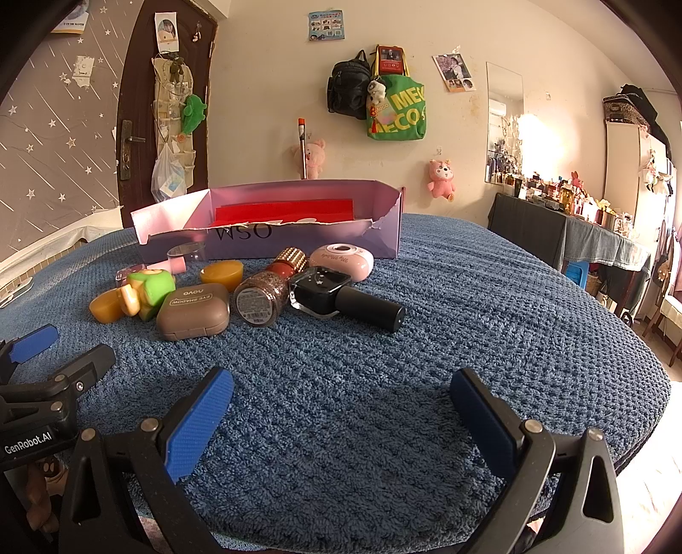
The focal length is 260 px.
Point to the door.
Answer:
(140, 85)

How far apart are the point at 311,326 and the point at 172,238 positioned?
202mm

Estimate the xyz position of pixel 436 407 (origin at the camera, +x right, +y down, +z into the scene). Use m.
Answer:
(0.041, 0.048, 0.099)

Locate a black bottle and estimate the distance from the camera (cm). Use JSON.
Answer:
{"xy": [345, 298], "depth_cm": 15.9}

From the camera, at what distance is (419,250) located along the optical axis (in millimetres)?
291

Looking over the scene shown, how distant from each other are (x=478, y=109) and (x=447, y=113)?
0.224 m

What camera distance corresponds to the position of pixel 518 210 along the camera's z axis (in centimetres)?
113.5

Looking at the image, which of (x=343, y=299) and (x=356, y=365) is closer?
(x=356, y=365)

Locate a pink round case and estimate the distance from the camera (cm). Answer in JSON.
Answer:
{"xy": [341, 260], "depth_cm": 20.0}

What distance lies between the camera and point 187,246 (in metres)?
0.223

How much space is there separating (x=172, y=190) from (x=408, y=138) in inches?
46.89

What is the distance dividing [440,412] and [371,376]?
0.121 feet

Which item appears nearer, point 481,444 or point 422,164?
point 481,444

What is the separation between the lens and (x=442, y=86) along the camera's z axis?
3.572 ft

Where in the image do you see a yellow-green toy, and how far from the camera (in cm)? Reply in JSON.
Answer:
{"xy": [149, 288], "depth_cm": 14.4}

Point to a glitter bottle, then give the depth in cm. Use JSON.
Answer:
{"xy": [267, 290], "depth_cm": 15.0}

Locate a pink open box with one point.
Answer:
[273, 222]

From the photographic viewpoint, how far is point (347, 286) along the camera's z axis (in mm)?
166

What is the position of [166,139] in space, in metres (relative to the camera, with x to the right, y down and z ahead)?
(-0.819, -0.728, 0.852)

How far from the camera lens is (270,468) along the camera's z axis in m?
0.075

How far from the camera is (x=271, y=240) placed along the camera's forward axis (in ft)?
0.809

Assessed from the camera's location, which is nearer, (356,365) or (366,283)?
(356,365)

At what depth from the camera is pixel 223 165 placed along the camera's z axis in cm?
135.9
